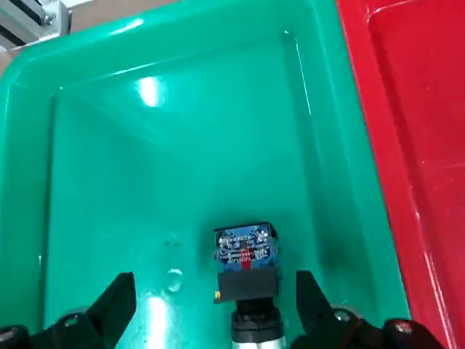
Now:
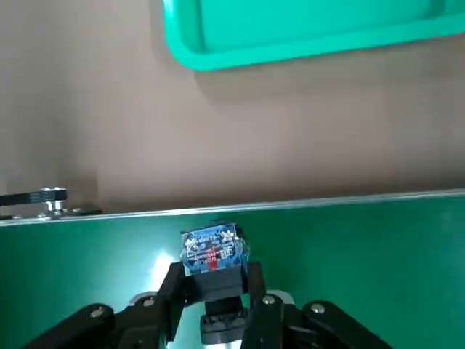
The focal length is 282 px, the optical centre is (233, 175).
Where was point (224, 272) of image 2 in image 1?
moved
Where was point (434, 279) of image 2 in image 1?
out of view
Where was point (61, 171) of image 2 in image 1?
out of view
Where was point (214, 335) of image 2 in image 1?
moved
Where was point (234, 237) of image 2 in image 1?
moved
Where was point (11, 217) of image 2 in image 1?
out of view
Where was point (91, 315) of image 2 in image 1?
on the gripper
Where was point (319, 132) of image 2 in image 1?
out of view
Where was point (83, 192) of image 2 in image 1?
out of view
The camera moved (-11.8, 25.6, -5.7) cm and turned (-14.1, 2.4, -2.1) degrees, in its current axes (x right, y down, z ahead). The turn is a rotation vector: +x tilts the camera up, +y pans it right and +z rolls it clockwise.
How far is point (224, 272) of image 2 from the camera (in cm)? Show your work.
Same point in image 1: it moved, so can't triangulate
Depth ≈ 14.4 cm
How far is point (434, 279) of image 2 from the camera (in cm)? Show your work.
Same point in image 1: out of view, so can't triangulate
Depth ≈ 18.0 cm
